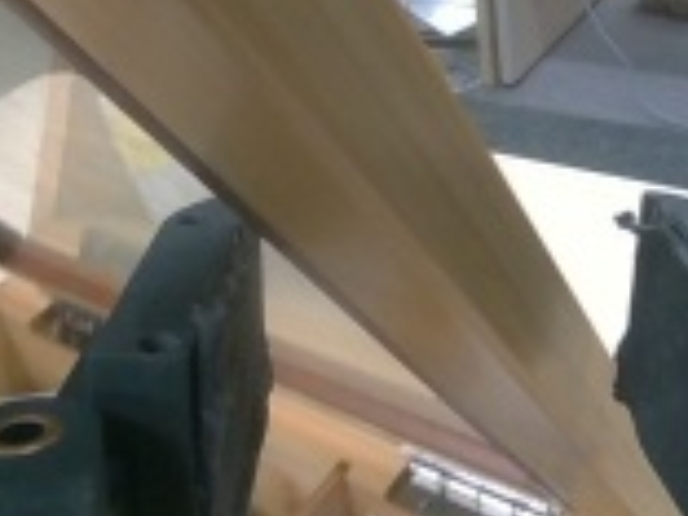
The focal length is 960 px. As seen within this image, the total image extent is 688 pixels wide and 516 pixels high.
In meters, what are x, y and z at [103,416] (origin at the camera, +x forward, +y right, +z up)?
(0.072, -0.018, -0.012)

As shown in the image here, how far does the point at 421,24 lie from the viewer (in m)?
1.929

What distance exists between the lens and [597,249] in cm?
40.2

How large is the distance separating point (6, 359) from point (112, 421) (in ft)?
0.838

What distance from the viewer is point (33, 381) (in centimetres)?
31.5

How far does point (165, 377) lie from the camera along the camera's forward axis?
0.236 feet

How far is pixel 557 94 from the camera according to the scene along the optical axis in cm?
173.0

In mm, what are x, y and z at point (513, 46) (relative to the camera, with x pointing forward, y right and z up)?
(1734, 312, 389)

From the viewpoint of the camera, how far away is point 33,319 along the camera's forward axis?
0.301m

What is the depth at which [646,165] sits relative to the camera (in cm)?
151.8

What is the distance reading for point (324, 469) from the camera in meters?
0.236

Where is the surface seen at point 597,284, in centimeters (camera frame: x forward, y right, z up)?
(38.6, 10.2, -1.0)

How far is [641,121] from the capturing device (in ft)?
5.312
